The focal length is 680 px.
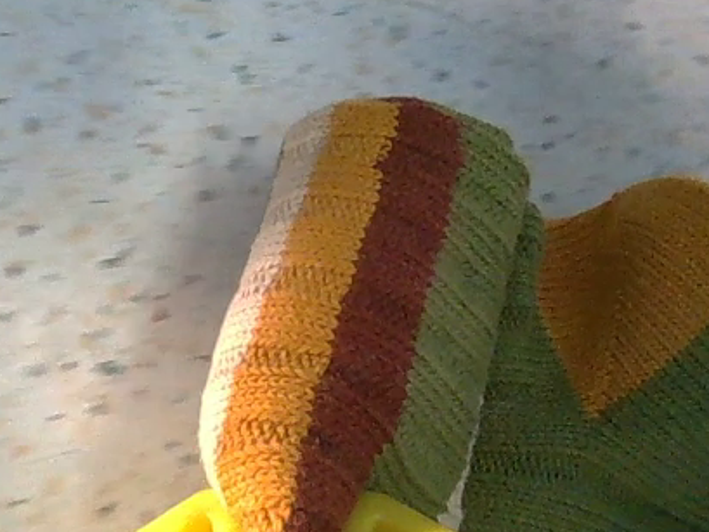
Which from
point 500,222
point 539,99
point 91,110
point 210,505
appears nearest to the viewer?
point 210,505

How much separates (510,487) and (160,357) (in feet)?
0.21

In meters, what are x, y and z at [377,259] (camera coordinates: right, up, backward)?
(0.003, 0.001, -0.091)

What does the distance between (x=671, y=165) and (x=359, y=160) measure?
9.2 centimetres

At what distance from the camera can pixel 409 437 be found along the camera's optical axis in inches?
3.46

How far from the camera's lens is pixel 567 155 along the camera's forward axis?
15.3 centimetres

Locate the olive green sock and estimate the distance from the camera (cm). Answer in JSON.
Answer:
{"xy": [637, 453], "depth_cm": 11.7}

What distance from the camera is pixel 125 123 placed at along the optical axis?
0.439 ft

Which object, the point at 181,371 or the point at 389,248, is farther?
the point at 181,371

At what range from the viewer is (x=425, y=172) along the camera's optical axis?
3.89 inches

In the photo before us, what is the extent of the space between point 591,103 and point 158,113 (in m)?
0.10

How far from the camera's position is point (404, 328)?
0.09 metres

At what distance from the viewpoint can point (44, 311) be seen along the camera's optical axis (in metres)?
0.12

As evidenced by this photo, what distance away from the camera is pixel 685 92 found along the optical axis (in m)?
0.17

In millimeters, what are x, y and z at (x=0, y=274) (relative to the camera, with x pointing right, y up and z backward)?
(-64, -1, -117)

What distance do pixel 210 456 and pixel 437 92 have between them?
0.329 feet

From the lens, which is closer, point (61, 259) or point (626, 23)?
point (61, 259)

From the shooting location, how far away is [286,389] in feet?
0.27
